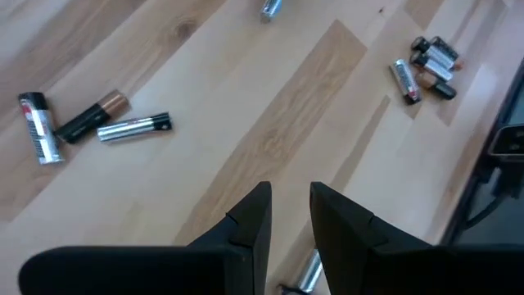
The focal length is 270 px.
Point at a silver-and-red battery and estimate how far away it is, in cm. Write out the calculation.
Location: (31, 99)
Opposite edges: (30, 93), (52, 162)
Size in pixels = sqrt((52 - 30)^2 + (162 - 93)^2) = 72 px
Actual size: about 4.9 cm
Depth = focal length * actual size / size in pixels = 270 * 4.9 / 72 = 18.4 cm
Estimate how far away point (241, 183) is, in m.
0.229
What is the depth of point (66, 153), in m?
0.190
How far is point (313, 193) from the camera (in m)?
0.092
